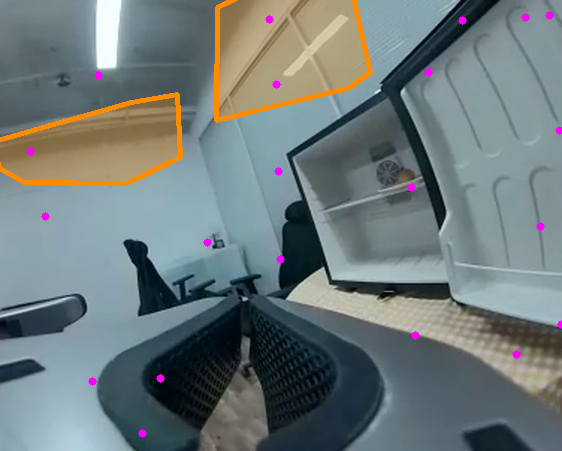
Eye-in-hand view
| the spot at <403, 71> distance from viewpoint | 0.32 m |
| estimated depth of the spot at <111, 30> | 1.08 m |
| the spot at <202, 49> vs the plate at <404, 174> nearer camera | the plate at <404, 174> |
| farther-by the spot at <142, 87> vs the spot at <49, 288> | 0.52 m |
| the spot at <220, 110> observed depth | 2.34 m |
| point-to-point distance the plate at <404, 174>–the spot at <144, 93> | 3.33 m |
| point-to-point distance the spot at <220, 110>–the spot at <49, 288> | 3.01 m |
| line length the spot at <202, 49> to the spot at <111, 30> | 1.34 m |
